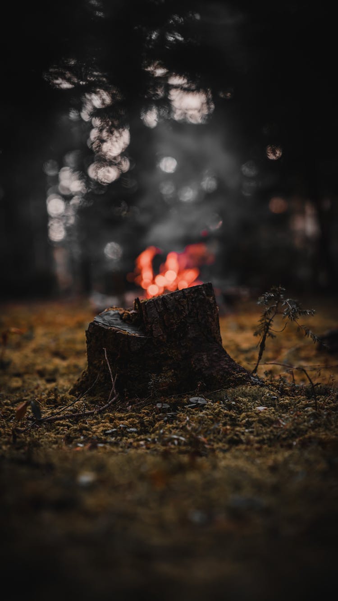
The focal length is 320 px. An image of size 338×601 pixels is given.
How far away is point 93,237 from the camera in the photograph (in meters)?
9.48

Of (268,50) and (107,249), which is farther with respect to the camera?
(107,249)

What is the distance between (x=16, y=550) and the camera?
118 cm

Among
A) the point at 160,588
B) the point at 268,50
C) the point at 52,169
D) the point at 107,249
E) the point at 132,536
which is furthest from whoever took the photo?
the point at 107,249

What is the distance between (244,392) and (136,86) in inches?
116

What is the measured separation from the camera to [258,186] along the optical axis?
12359mm

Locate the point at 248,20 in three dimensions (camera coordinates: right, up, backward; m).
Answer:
(0.65, 2.30, -2.59)

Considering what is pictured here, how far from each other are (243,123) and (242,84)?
0.41 metres

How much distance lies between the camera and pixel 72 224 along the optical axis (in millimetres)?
12062

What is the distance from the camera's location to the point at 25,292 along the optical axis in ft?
51.7

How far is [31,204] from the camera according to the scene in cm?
2014

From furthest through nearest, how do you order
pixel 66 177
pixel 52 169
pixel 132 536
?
1. pixel 52 169
2. pixel 66 177
3. pixel 132 536

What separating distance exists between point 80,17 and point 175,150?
4.82m

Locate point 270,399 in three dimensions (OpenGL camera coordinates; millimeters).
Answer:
(915, -893, -2840)

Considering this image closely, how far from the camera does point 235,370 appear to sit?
3182mm

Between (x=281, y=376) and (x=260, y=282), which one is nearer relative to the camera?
(x=281, y=376)

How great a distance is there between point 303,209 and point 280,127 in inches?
492

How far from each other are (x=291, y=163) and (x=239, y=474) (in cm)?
409

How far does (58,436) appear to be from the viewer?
8.05ft

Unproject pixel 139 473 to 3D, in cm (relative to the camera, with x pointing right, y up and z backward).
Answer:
(-17, -98, -179)

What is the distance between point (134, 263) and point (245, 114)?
479 inches

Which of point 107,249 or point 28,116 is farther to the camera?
point 107,249

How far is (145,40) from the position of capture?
256cm
